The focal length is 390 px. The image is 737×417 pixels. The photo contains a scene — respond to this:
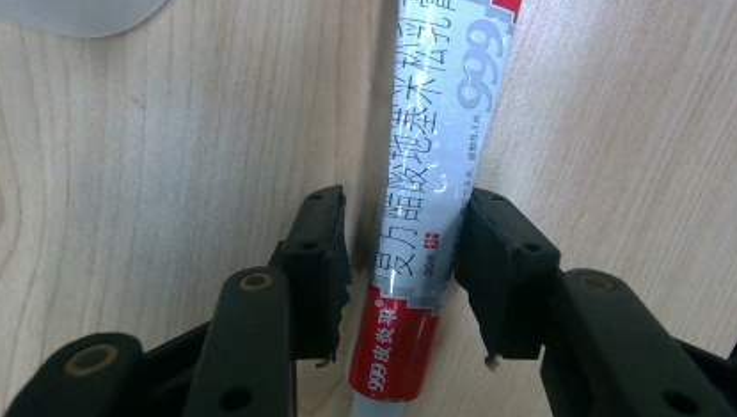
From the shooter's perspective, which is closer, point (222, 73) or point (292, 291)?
point (292, 291)

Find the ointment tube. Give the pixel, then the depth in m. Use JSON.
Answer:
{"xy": [435, 173], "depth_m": 0.080}

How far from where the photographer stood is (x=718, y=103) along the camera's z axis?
0.102 meters

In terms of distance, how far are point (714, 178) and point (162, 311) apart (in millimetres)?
163

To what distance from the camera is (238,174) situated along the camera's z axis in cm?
10.5

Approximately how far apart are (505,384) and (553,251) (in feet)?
0.242

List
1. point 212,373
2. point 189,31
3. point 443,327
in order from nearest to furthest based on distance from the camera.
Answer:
point 212,373 → point 189,31 → point 443,327

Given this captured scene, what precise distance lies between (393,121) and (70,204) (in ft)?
0.307

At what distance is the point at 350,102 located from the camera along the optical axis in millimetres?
101

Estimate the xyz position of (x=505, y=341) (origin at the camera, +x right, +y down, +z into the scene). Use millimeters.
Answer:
(26, 25, 72)

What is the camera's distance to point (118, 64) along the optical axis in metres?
0.098

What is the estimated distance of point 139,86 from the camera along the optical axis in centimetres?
9.9

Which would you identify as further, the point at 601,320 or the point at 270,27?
the point at 270,27

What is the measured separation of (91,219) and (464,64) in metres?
0.106

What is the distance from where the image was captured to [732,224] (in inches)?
4.35

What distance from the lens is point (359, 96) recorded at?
0.101 meters

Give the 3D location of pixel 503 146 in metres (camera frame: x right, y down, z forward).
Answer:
(0.036, -0.017, 0.104)

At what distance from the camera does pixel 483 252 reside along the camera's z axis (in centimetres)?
7.8
